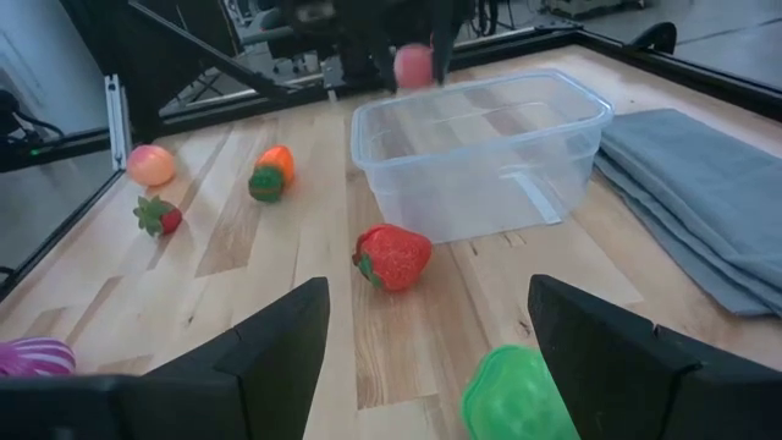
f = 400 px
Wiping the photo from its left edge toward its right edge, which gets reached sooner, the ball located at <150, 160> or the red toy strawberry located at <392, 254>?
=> the ball
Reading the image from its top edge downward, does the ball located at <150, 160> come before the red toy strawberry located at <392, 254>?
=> yes
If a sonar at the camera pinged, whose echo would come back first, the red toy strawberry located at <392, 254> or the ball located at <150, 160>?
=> the red toy strawberry
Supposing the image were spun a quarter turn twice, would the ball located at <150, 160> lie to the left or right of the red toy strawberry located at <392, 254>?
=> right
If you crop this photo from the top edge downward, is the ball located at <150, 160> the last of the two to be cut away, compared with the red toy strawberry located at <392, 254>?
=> no
